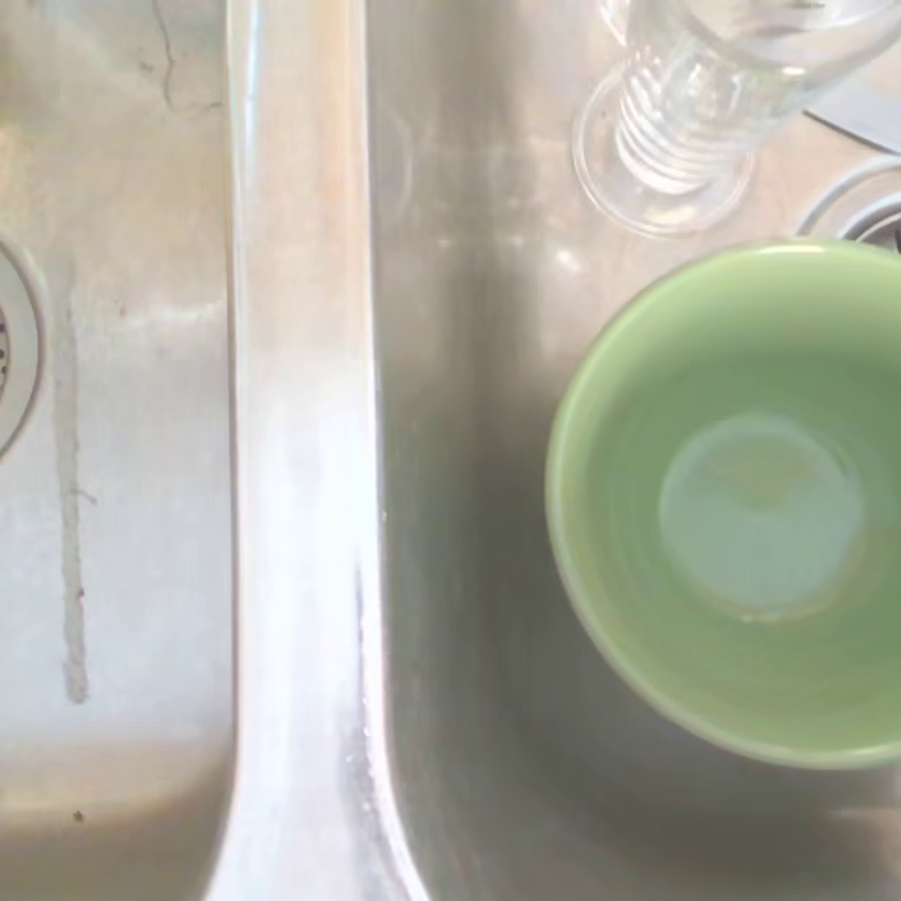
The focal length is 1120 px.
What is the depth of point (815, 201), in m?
0.412
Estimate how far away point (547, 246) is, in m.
0.409
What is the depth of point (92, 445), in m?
0.405
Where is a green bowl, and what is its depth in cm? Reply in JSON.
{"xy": [815, 505], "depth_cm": 39.6}
